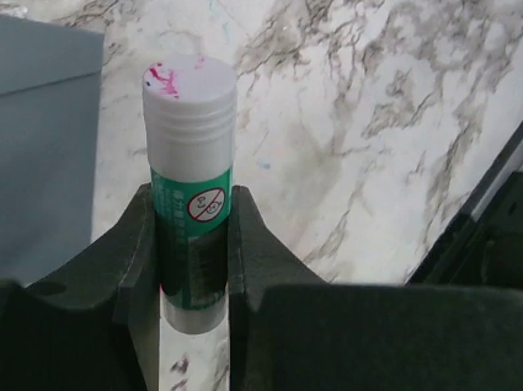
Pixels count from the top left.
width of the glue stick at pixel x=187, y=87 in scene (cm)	2
